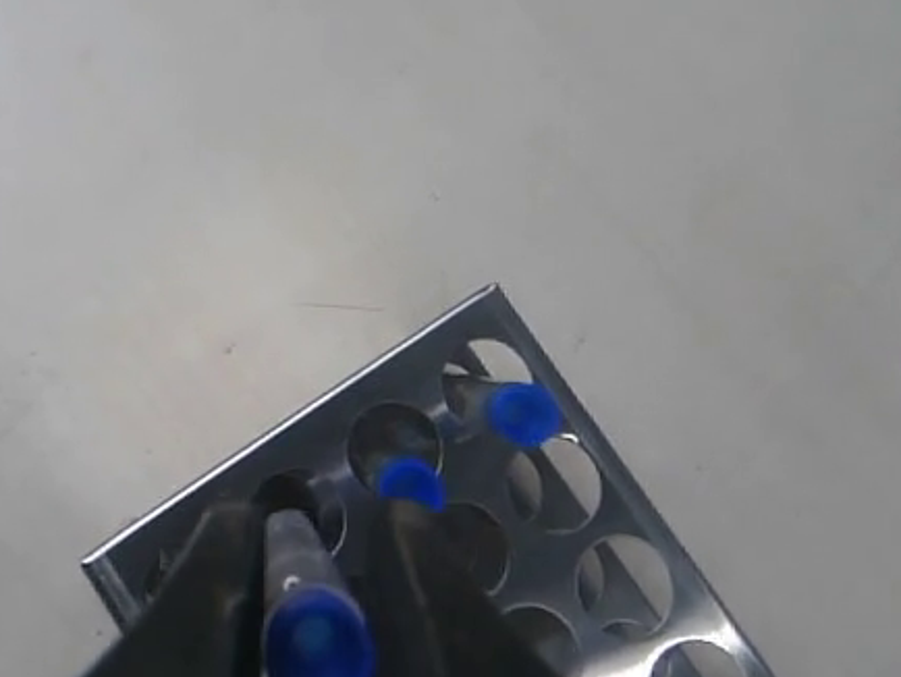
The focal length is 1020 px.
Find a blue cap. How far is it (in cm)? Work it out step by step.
Position in the image: (522, 414)
Opposite edges: (502, 387), (543, 442)
Size in the image = √((543 − 502)² + (442 − 387)²) = 69 px
True size ≈ 1.2 cm
Distance = focal length × true size / size in the image = 1020 × 1.2 / 69 = 17.7 cm
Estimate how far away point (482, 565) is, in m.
0.217
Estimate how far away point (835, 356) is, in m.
0.322
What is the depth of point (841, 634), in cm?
30.7
